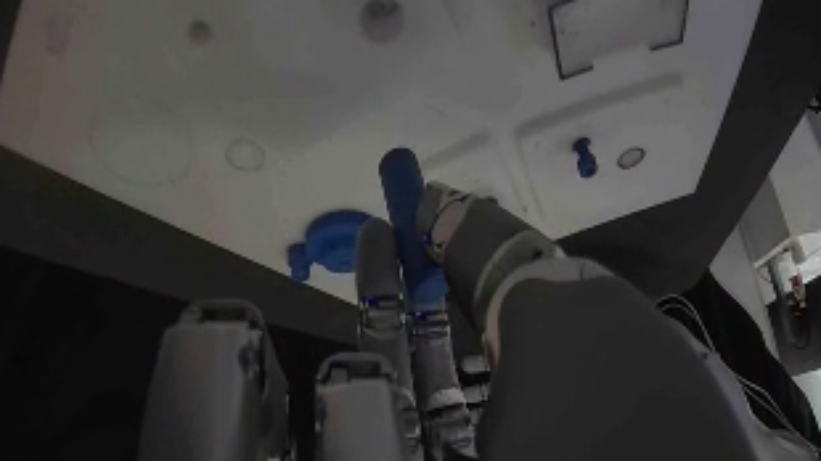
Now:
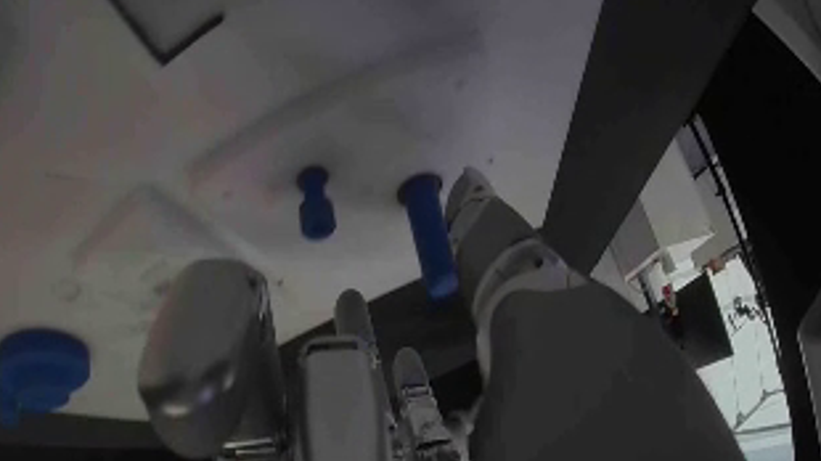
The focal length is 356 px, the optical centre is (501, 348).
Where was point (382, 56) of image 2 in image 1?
[635, 85]
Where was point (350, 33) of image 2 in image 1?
[623, 73]
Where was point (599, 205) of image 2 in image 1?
[738, 181]
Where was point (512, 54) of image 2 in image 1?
[695, 86]
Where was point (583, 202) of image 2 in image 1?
[727, 178]
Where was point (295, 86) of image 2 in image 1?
[590, 94]
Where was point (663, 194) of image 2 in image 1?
[795, 180]
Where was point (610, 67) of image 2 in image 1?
[748, 90]
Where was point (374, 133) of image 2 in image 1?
[621, 123]
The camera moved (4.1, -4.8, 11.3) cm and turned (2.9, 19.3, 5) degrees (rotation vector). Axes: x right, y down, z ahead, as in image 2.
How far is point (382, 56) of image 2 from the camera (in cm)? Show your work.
Same point in image 1: (635, 85)
Lens distortion: too large to triangulate
Estimated depth ~ 9.5 cm
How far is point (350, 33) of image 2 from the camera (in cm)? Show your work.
Same point in image 1: (623, 73)
Lens distortion: too large to triangulate
Estimated depth ~ 8.4 cm
